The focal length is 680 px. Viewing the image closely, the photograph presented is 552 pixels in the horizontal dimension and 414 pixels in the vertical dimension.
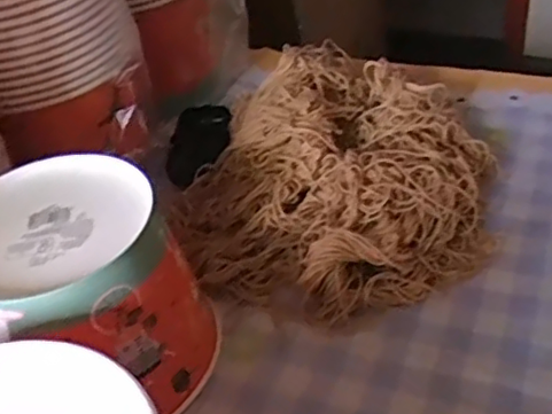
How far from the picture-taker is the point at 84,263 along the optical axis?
413mm

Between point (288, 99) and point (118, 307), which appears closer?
point (118, 307)

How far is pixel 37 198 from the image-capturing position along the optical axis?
460 mm

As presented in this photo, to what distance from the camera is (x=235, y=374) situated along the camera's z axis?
1.629ft

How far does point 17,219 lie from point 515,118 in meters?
0.486

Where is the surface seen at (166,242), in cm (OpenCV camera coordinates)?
(-7.0, 2.3, 45.0)

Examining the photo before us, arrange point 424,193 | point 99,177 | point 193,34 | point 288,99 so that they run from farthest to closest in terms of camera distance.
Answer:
point 193,34 > point 288,99 > point 424,193 > point 99,177

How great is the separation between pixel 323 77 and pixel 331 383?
1.016ft

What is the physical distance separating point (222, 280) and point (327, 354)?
104 millimetres

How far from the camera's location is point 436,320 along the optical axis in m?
0.499

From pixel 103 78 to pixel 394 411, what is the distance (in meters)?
0.338

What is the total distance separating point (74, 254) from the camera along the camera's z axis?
1.381 ft

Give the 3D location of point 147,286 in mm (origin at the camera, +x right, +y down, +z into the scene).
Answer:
(-79, 49, 436)

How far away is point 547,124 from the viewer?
26.51 inches

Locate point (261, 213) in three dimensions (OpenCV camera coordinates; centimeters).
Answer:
(-1.1, 0.5, 53.8)

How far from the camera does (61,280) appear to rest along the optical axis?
40.6 cm

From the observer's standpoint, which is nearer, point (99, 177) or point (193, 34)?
point (99, 177)

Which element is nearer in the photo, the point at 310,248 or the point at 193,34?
the point at 310,248

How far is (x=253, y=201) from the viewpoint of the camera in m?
0.552

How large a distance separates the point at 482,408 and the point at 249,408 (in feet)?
0.513

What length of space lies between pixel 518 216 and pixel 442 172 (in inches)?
3.56

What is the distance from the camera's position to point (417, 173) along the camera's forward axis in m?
0.532

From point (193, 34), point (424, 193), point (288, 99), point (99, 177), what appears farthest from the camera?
point (193, 34)
